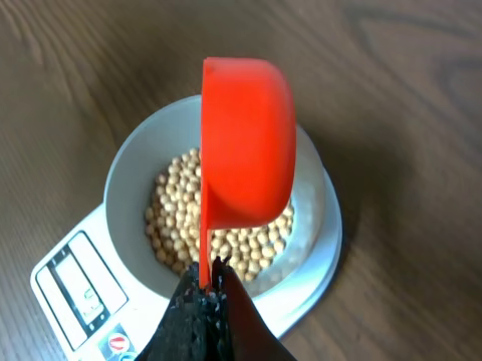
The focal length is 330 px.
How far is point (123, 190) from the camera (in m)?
0.198
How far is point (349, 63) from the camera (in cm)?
28.1
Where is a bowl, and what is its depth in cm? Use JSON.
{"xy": [166, 135], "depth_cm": 21.0}
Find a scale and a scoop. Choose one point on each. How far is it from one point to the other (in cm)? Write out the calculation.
Scale: pixel (103, 310), depth ≈ 22.9 cm
Scoop: pixel (248, 123), depth ≈ 9.4 cm
Offset in the image plane ≈ 13.6 cm
Depth offset = 22.9 - 9.4 = 13.5 cm
Distance = sqrt(offset in the image plane^2 + depth offset^2) = sqrt(13.6^2 + 13.5^2) = 19.2 cm
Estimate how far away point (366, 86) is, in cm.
27.0
